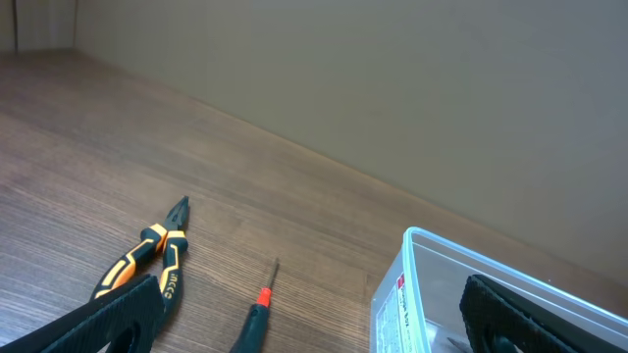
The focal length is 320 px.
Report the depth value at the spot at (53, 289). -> ~0.232 metres
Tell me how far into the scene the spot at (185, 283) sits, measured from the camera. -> ~0.279 metres
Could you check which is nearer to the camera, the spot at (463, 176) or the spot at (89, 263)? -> The spot at (89, 263)
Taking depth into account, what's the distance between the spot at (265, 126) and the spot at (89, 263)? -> ~0.421 metres
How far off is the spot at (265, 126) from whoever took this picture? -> ~0.635 metres
